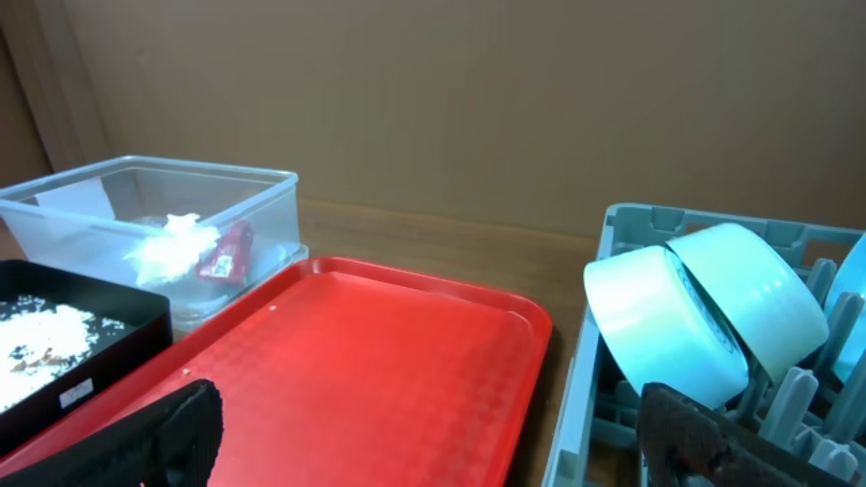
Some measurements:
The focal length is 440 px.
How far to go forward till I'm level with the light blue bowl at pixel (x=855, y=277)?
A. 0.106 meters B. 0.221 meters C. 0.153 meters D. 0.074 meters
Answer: B
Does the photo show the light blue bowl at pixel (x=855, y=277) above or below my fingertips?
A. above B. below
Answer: A
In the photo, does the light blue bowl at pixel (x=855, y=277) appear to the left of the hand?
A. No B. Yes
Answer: A
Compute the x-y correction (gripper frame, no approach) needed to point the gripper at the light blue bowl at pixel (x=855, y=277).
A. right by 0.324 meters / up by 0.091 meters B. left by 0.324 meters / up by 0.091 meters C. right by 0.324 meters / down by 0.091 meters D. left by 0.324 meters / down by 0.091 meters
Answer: C
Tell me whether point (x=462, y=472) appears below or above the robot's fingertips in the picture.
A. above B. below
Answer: B
